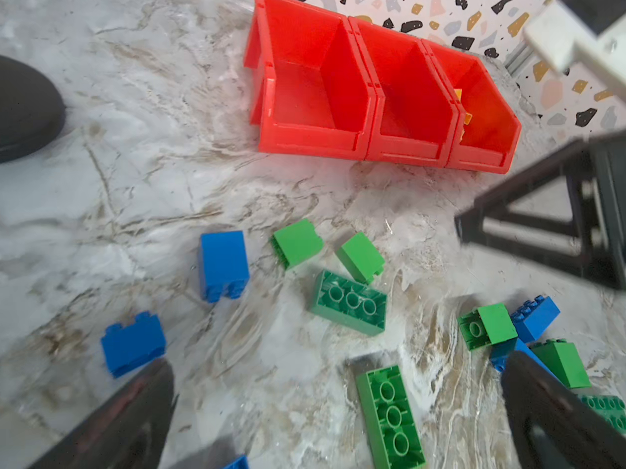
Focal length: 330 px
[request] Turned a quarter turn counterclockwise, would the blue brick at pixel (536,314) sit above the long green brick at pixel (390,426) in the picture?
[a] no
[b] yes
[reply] [b] yes
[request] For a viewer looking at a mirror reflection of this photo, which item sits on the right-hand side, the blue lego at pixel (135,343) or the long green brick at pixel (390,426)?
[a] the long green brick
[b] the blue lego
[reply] [b] the blue lego
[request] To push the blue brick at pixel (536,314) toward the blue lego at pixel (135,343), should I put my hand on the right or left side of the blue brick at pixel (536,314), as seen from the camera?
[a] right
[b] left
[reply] [a] right
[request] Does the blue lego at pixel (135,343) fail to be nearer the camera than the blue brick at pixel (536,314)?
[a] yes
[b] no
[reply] [b] no
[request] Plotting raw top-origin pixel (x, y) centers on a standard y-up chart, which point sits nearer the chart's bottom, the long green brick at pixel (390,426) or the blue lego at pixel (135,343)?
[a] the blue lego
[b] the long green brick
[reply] [a] the blue lego
